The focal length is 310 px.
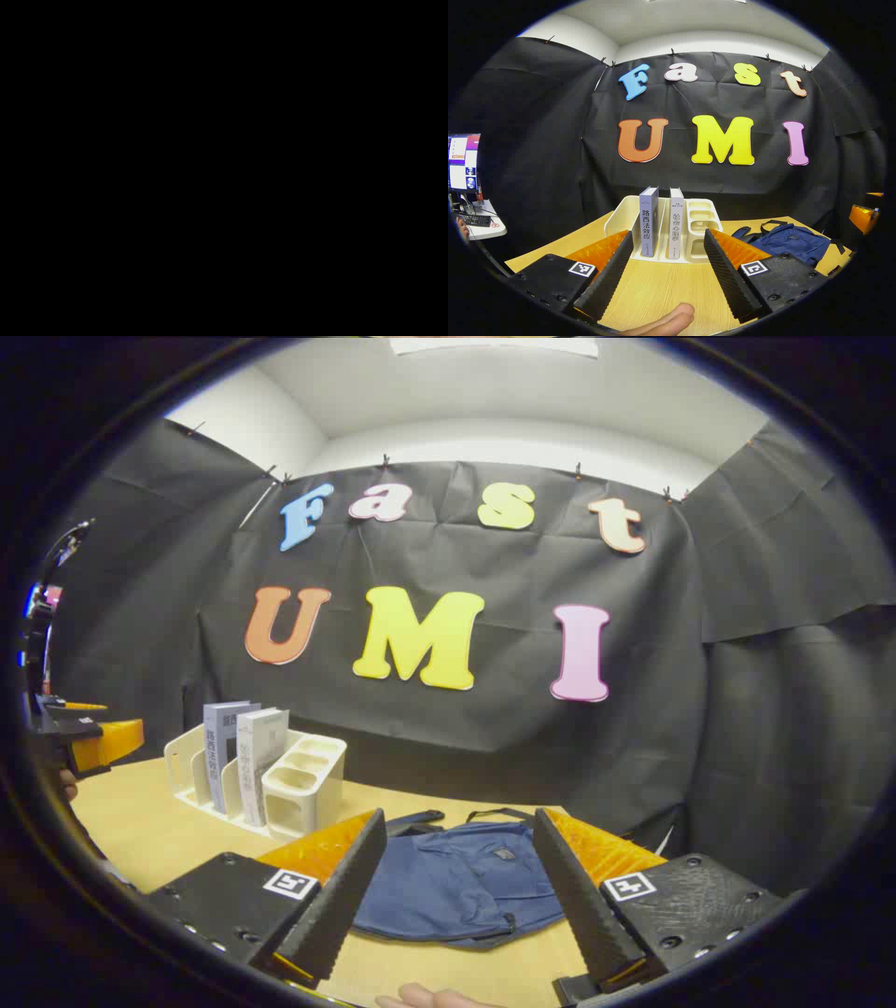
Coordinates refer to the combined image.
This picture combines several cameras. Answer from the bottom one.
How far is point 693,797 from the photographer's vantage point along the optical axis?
58.7 centimetres

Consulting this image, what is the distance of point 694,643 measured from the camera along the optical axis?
695mm

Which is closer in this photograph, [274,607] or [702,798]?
[702,798]

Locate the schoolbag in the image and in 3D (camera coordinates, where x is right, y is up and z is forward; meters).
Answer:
(455, 883), at (0.007, -0.318, 0.316)

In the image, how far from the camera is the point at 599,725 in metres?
0.751

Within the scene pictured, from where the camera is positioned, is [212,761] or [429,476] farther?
[429,476]

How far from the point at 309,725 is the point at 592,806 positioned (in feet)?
2.928

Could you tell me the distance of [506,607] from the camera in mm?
845

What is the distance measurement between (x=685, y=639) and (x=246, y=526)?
183.5 centimetres

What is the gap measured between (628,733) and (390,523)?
108.4 cm

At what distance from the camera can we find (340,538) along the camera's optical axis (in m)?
0.986

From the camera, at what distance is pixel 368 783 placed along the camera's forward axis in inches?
32.35

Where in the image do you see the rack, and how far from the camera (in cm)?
(315, 786), 42.2 cm

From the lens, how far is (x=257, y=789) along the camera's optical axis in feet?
1.350

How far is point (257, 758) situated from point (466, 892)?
408mm

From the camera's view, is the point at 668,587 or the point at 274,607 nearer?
the point at 668,587

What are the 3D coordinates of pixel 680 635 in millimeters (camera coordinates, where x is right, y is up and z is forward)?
(684, 142, 717)

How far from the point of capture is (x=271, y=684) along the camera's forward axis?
0.894 meters

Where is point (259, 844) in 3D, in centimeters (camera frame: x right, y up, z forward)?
(-33.8, -33.0, 37.6)
